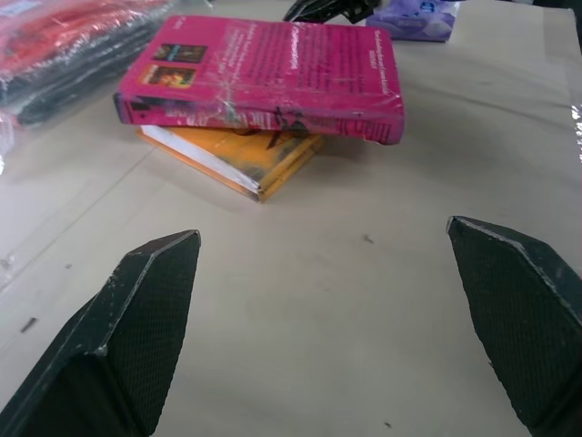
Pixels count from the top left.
How far back from the lens is the surface at x=363, y=216? -> about 22.5 cm
Figure out whether the surface at x=205, y=136 or the surface at x=430, y=40 is nearer the camera. -> the surface at x=205, y=136
how much further is the surface at x=560, y=72 than the surface at x=264, y=82 from the cam -> about 12.0 cm
distance camera the surface at x=19, y=269 -> about 20.7 cm
For the log: distance between the surface at x=205, y=136 and the surface at x=363, y=216? -> about 12.3 cm
How far does the surface at x=19, y=269 sit from the surface at x=430, y=40? -> about 43.8 cm
In the actual world, the surface at x=264, y=82 is how far from the surface at x=560, y=72? -> about 32.8 cm
camera to the surface at x=353, y=107 distance pls -> about 23.2 cm
